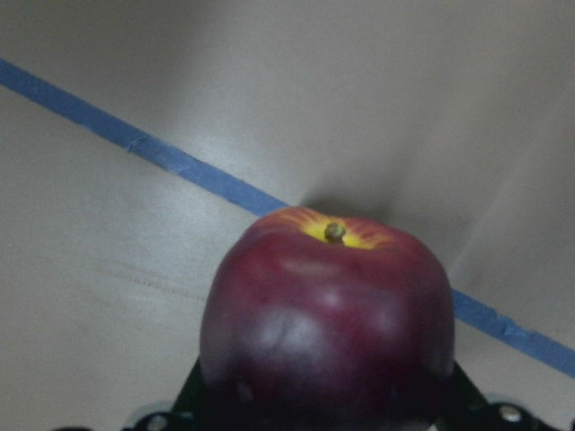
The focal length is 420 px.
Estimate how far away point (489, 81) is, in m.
0.141
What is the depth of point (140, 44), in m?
0.156
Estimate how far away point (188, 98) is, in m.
0.157
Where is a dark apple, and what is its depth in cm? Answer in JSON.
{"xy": [326, 334], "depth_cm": 10.4}
